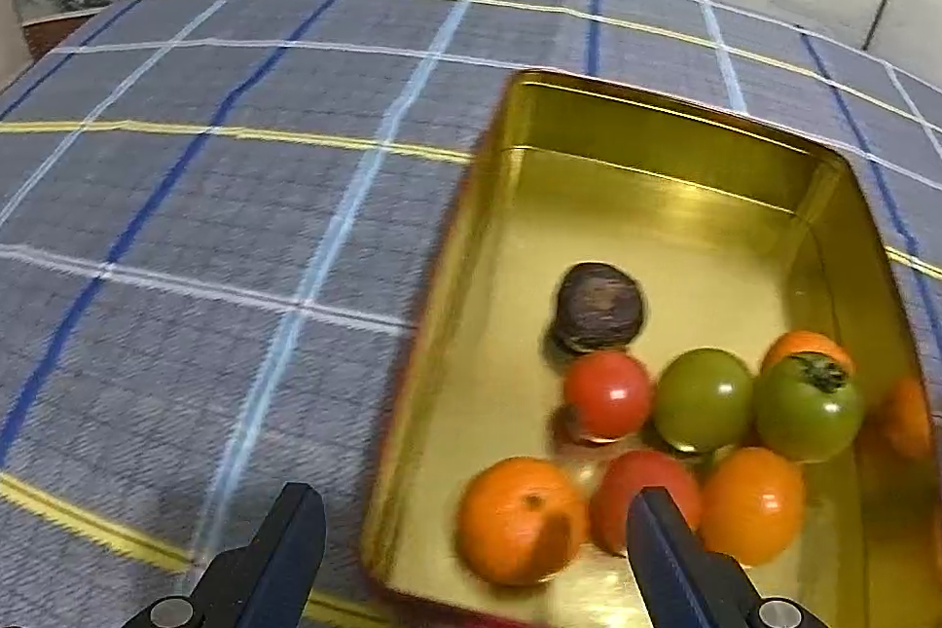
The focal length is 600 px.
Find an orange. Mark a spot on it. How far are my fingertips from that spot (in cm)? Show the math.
Where the fingertips would meet: pixel (470, 492), depth ≈ 13.1 cm
Orange: pixel (521, 511), depth ≈ 15.9 cm
Forward = object depth − fingertip depth = 15.9 − 13.1 = 2.8 cm
Right of the fingertips ≈ 1.4 cm
Down from the fingertips ≈ 1.3 cm
Distance = √(forward² + right² + down²) = √(2.8² + 1.4² + 1.3²) = 3.4 cm
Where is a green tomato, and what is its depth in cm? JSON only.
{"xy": [808, 401], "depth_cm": 15.8}
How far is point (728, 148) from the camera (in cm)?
26.7
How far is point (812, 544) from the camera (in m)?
0.18
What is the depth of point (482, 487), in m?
0.17
